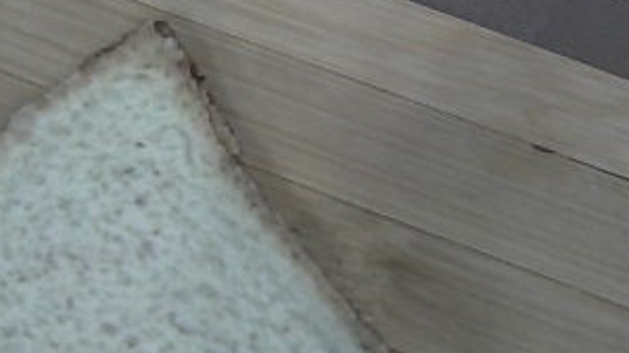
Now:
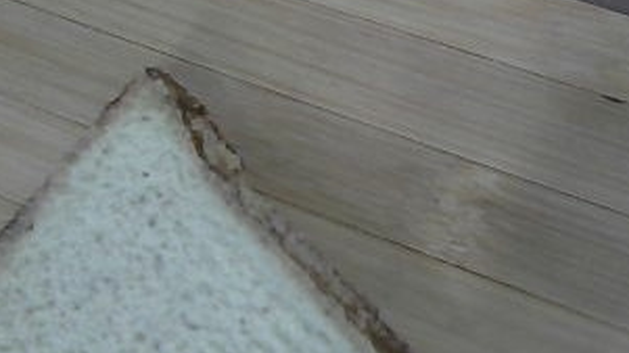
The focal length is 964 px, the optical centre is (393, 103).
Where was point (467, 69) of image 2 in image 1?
[377, 109]
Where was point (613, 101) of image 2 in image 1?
[542, 150]
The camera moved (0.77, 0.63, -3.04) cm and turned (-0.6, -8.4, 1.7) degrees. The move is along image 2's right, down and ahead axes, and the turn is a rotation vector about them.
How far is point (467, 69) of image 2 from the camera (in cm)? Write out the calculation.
Same point in image 1: (377, 109)
Lens distortion: small
With the camera's turn undone = (377, 109) rotated by (0.6, 8.4, -1.7) degrees = (519, 97)
Disparity in x = 519 − 467 = 52 px
Pixels from centre = 519 − 393 = 126 px
Depth = (focal length × move right − pixels from centre × move ahead) ÷ disparity = (964 × 0.77 − 126 × (-3.04)) ÷ 52 = (742.28 − (-383.04)) ÷ 52 = 1125.32 ÷ 52 = 21.6 cm
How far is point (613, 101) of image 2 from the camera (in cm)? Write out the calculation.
Same point in image 1: (542, 150)
Lens distortion: small
With the camera's turn undone = (542, 150) rotated by (0.6, 8.4, -1.7) degrees = (692, 135)
Disparity in x = 692 − 613 = 79 px
Pixels from centre = 692 − 393 = 299 px
Depth = (focal length × move right − pixels from centre × move ahead) ÷ disparity = (964 × 0.77 − 299 × (-3.04)) ÷ 79 = (742.28 − (-908.96)) ÷ 79 = 1651.24 ÷ 79 = 20.9 cm
